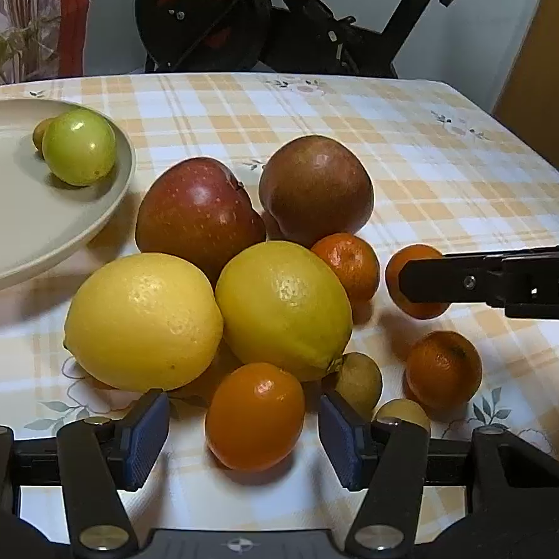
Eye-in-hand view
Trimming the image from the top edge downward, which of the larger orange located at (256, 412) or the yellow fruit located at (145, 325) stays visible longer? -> The larger orange
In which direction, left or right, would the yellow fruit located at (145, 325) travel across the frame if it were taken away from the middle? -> Left
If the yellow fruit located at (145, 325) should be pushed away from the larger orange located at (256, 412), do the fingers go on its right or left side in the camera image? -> Right
